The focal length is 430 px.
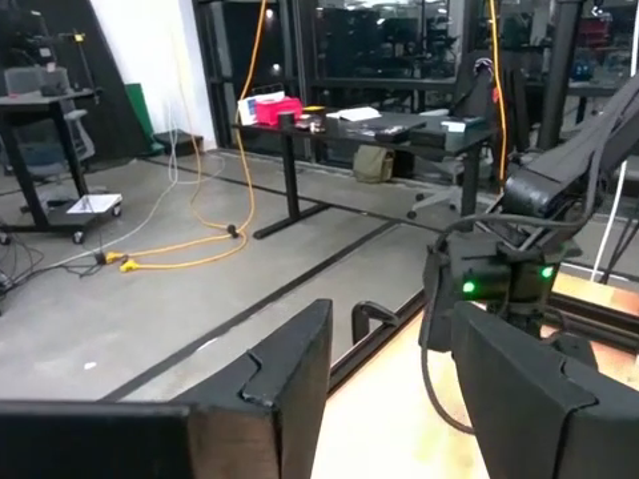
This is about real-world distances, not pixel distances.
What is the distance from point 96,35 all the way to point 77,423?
528.7 centimetres

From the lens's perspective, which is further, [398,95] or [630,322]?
[398,95]

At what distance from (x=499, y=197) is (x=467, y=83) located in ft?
9.633

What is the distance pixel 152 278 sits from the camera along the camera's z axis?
8.824 ft

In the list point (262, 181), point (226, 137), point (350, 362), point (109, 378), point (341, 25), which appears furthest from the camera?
point (226, 137)

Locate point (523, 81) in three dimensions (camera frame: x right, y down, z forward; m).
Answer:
(1.228, -0.947, 2.495)

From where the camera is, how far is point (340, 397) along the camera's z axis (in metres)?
0.549

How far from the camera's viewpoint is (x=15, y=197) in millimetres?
3976

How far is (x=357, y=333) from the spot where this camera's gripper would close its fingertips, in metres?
0.588

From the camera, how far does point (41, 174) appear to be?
3.550m

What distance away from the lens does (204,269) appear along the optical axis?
275.3 centimetres

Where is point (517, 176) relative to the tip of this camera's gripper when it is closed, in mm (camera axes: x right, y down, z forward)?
(176, -82, 300)

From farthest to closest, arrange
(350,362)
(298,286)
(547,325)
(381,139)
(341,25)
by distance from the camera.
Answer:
(341,25), (298,286), (381,139), (547,325), (350,362)

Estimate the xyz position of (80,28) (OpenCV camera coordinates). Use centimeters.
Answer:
(-223.5, -198.6, 421.6)

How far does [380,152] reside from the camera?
3.912m

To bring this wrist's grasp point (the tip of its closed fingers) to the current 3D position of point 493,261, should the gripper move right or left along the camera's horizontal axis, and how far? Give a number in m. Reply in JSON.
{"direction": "right", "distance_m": 0.146}

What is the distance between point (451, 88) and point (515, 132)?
0.970 m

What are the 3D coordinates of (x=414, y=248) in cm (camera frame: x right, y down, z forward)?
(63.6, 5.7, 282.4)

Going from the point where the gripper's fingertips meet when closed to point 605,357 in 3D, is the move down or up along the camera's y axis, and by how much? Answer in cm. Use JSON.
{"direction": "down", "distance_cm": 14.6}

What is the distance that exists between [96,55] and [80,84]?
2.889ft

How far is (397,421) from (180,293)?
7.148 feet

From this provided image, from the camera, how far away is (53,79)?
10.657 feet

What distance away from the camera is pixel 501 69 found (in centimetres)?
254.0

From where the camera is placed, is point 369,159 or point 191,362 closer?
point 191,362

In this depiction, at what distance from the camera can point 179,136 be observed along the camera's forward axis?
5.146m

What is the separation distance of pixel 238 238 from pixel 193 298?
777 mm

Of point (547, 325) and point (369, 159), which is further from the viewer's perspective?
point (369, 159)
